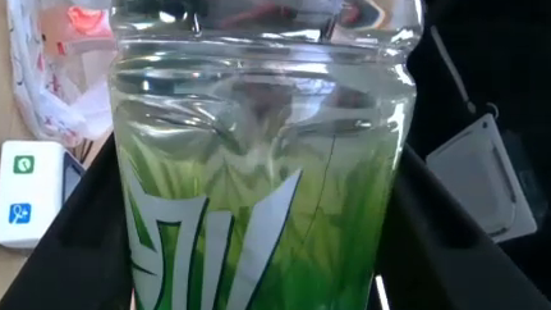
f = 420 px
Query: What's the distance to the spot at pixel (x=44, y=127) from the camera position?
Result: Maybe 444 mm.
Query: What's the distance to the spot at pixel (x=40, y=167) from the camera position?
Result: Maybe 359 mm.
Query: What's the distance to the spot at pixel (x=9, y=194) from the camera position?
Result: Maybe 342 mm.
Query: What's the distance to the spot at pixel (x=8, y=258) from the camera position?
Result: Maybe 365 mm.
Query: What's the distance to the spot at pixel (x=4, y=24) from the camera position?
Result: Maybe 381 mm.
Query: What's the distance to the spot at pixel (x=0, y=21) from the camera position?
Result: Maybe 372 mm.
